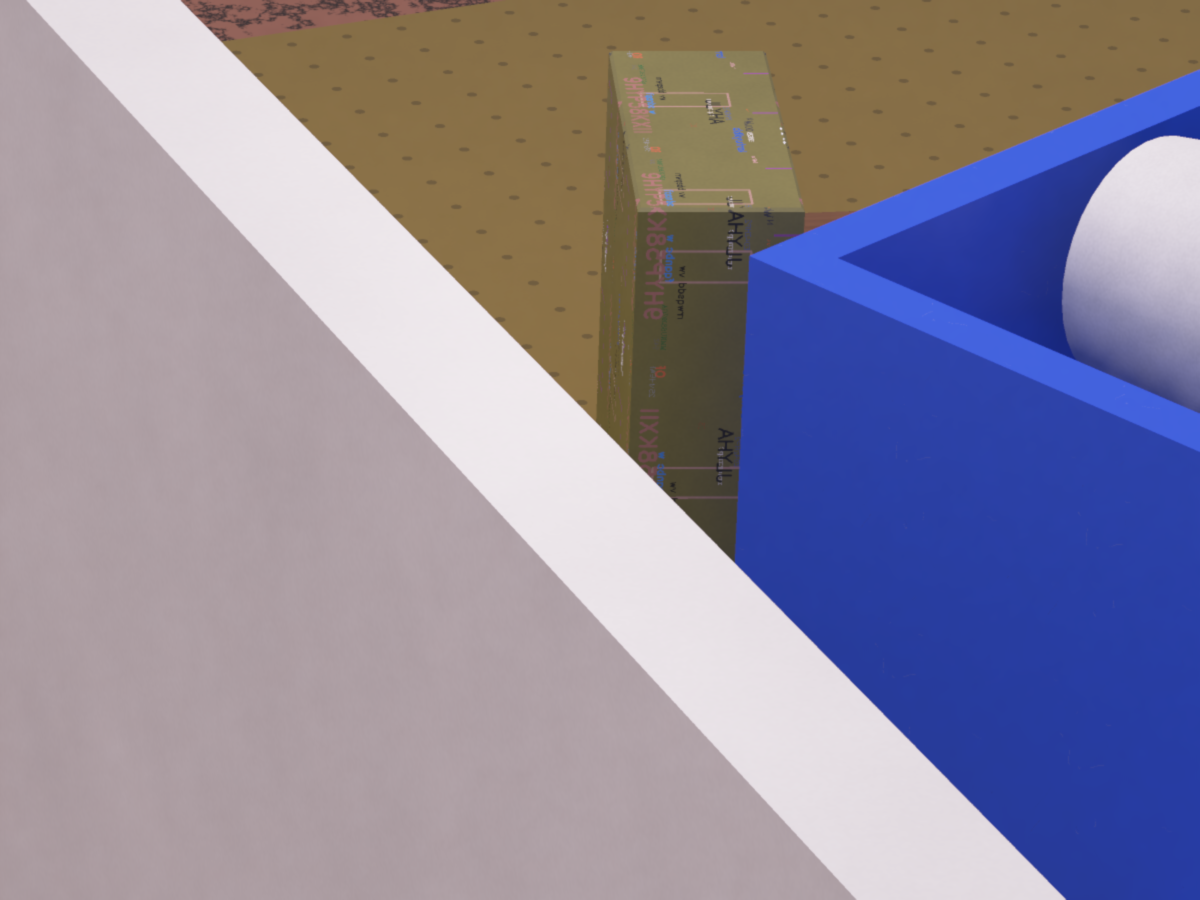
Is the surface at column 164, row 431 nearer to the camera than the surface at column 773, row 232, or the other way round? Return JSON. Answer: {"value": "surface at column 164, row 431"}
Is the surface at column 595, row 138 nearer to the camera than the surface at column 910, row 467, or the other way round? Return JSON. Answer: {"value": "surface at column 910, row 467"}
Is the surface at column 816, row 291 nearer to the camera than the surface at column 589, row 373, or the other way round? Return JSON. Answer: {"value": "surface at column 816, row 291"}
